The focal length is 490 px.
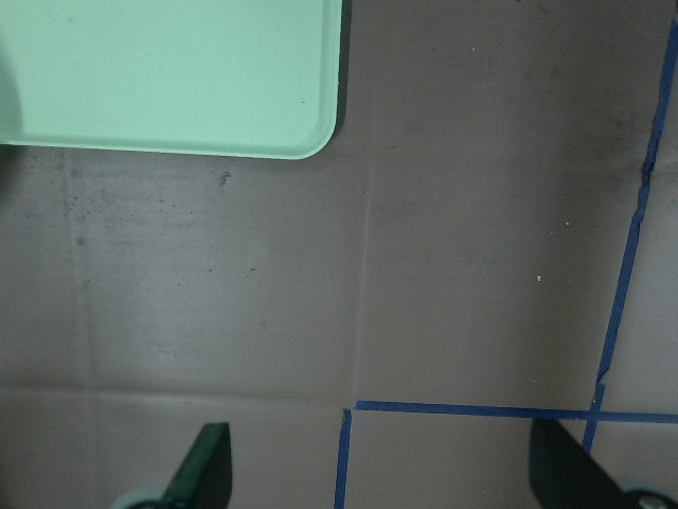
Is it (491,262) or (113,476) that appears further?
(113,476)

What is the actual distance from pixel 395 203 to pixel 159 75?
0.213 m

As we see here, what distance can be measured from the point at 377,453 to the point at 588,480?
0.391 meters

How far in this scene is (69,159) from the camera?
0.402 metres

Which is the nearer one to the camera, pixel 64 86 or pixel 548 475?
pixel 548 475

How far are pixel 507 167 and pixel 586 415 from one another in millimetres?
251

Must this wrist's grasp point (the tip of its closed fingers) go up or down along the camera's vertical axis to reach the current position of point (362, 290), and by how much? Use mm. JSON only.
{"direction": "up", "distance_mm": 28}

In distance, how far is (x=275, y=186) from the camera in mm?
408

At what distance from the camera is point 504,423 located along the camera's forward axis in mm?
468

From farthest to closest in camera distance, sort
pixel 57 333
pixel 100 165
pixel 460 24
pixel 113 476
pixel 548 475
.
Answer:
pixel 113 476, pixel 57 333, pixel 100 165, pixel 460 24, pixel 548 475

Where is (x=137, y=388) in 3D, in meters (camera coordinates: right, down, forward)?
(-0.189, 0.123, 0.457)

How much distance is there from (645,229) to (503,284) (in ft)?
0.416

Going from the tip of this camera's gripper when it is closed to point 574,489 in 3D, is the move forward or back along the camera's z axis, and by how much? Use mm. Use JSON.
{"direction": "back", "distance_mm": 43}

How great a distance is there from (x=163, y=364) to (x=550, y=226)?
1.193 ft

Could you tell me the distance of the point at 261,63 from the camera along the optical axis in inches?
15.07

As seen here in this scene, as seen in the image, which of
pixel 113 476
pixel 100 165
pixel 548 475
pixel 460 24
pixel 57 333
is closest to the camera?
pixel 548 475

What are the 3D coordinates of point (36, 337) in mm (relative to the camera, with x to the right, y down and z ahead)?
(-275, 74, 444)

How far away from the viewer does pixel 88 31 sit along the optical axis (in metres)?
0.374

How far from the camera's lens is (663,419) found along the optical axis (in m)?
0.466

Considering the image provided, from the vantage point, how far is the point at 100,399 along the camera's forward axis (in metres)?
0.461

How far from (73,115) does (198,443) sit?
1.160 ft

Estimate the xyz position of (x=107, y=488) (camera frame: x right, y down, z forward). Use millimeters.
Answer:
(-231, 230, 487)

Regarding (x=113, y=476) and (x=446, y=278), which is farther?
(x=113, y=476)

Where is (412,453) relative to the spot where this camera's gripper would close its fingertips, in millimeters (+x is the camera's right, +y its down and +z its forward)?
(58, 133, 316)

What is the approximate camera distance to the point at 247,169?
0.405 m

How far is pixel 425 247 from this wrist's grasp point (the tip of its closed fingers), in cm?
27.6

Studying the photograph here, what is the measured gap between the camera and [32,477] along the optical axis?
19.03 inches
